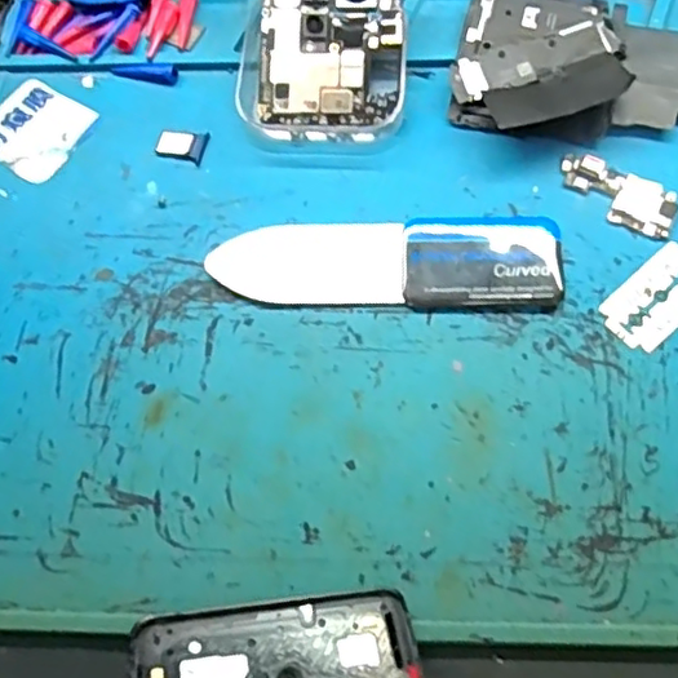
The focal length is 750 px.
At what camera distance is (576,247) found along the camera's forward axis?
0.844 ft

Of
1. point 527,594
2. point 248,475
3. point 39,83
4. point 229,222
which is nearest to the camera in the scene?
point 527,594

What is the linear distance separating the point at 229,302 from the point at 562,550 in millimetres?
135

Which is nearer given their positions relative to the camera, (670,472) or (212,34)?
(670,472)

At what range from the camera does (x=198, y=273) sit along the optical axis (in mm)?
271

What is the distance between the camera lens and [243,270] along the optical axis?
0.264 metres

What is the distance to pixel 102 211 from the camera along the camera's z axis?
0.935ft

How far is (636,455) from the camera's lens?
0.230 meters

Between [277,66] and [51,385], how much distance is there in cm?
14.1

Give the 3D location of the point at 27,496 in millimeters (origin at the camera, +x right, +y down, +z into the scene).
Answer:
(-97, 49, 247)

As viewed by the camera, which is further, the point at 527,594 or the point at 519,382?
the point at 519,382

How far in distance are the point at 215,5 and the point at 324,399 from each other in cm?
17.8

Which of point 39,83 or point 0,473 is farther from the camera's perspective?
point 39,83

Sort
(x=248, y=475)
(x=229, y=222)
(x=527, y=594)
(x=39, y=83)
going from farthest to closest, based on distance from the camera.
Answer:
(x=39, y=83) → (x=229, y=222) → (x=248, y=475) → (x=527, y=594)

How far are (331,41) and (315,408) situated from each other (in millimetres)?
140

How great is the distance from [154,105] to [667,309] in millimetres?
207

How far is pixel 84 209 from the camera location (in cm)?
28.7

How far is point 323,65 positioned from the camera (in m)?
0.282

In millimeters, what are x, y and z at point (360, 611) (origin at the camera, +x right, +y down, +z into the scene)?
(6, 75, 213)

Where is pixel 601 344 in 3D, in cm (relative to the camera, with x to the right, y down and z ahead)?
(8.6, 0.2, 24.4)

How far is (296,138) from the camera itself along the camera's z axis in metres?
0.284

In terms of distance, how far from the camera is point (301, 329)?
258mm
